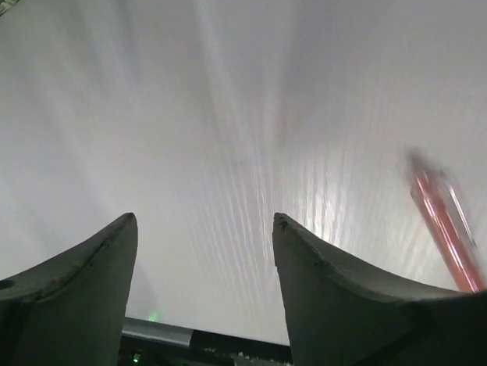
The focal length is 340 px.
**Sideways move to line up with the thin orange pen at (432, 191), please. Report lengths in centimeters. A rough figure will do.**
10 right

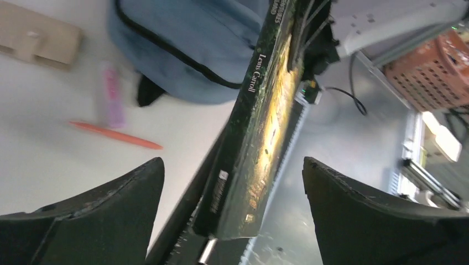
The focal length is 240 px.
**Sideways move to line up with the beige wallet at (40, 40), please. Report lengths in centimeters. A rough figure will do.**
29 left

